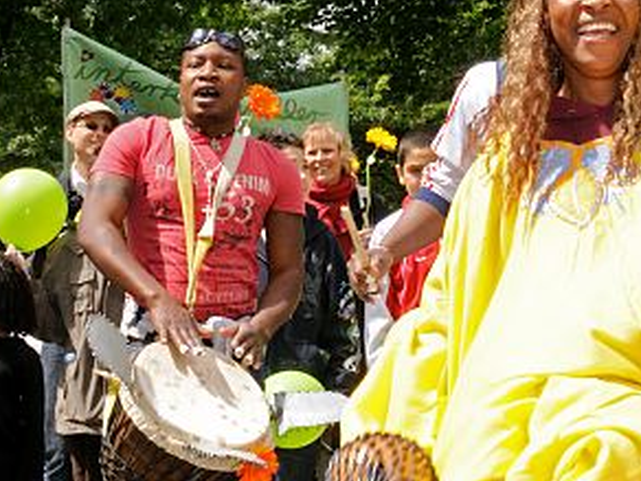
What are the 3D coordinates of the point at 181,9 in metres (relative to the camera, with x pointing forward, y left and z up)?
(23.54, 1.83, 3.01)

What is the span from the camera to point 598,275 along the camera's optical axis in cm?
327

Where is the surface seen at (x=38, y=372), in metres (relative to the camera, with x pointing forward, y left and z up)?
(6.66, 1.06, -0.49)

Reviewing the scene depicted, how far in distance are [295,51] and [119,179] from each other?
40.8 metres

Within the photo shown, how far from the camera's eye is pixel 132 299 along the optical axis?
5.08 metres

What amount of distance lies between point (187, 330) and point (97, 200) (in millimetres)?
634

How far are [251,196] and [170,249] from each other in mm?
305

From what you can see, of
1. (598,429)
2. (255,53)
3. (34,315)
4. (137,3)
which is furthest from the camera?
(255,53)

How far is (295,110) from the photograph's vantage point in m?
11.3

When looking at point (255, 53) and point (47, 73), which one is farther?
point (255, 53)

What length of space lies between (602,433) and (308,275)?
13.9 feet

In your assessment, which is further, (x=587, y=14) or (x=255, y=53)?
(x=255, y=53)

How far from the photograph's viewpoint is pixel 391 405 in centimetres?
343

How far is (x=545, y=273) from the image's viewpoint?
335 cm

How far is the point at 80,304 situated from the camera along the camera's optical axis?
6.68 meters

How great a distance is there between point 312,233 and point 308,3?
55.8 ft

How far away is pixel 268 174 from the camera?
5452 millimetres

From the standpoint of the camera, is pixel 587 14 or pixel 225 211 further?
pixel 225 211

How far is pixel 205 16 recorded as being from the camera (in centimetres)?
2409

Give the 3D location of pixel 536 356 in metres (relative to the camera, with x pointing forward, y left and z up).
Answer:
(3.19, -0.39, -0.21)

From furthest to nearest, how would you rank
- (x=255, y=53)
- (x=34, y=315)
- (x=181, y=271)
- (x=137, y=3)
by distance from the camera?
1. (x=255, y=53)
2. (x=137, y=3)
3. (x=34, y=315)
4. (x=181, y=271)

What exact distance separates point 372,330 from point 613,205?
444 centimetres

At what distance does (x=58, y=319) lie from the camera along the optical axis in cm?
754
